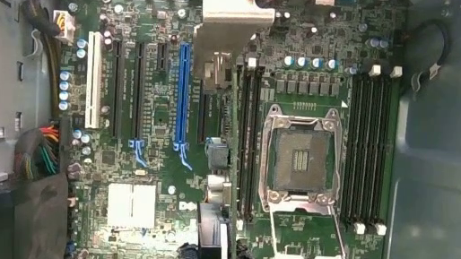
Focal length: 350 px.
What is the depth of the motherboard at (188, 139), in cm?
33.1
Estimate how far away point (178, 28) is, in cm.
32.7
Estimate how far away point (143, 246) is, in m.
0.341
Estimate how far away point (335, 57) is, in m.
0.331
